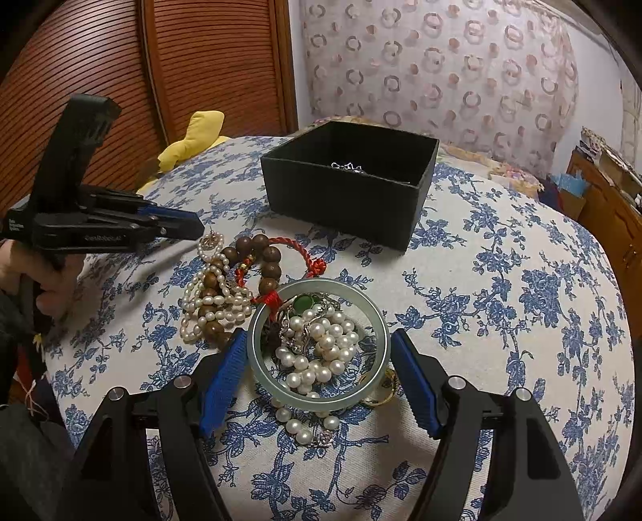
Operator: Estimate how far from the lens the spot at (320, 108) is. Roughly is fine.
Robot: approx. 194 centimeters
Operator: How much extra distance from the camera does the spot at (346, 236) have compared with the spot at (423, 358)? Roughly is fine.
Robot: approx. 11 centimeters
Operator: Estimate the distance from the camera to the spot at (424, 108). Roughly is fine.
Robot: approx. 153 centimeters
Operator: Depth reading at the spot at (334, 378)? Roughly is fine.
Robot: approx. 12 centimeters
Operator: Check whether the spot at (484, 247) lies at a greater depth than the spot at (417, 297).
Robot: yes
